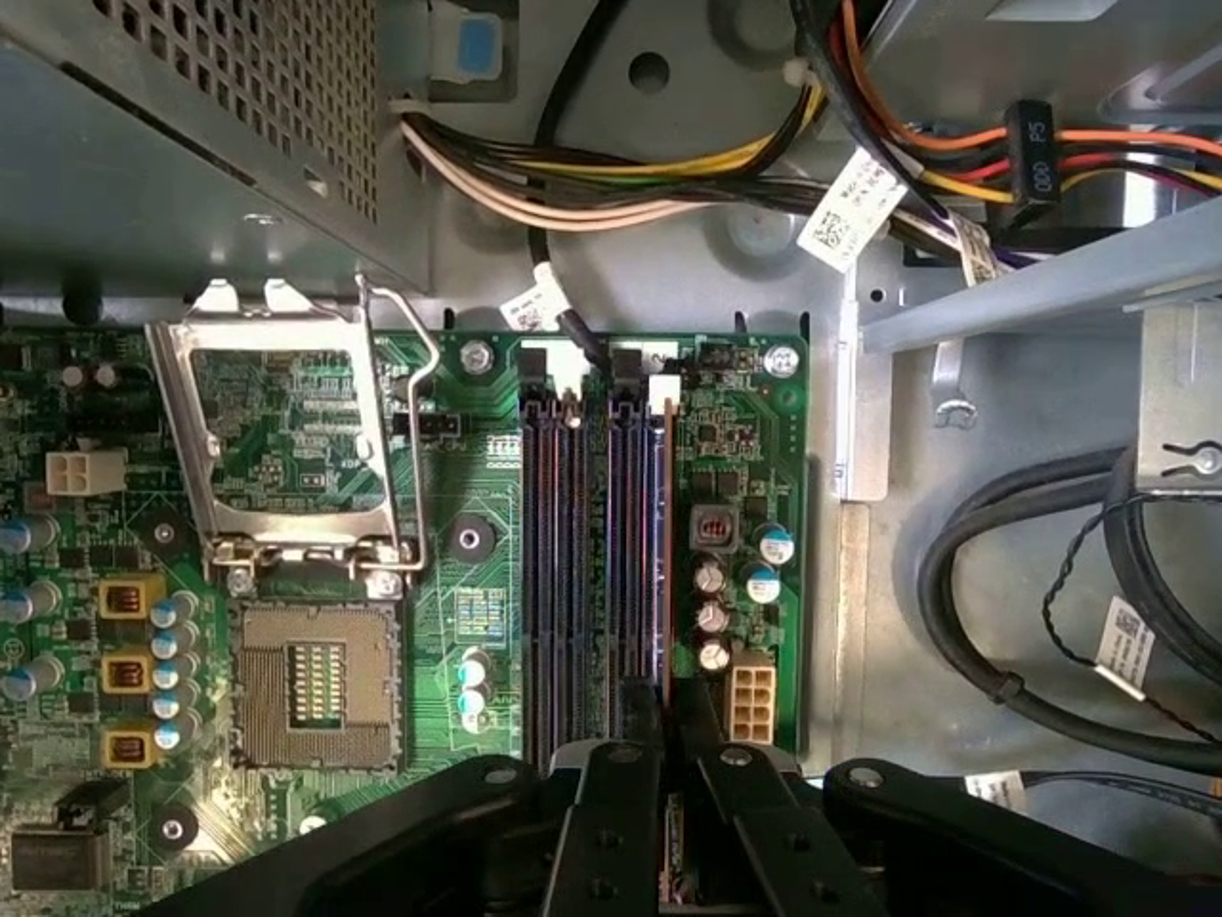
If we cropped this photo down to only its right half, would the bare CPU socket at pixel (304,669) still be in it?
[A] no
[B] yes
A

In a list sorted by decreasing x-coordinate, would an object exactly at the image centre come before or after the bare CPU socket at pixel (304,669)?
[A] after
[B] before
B

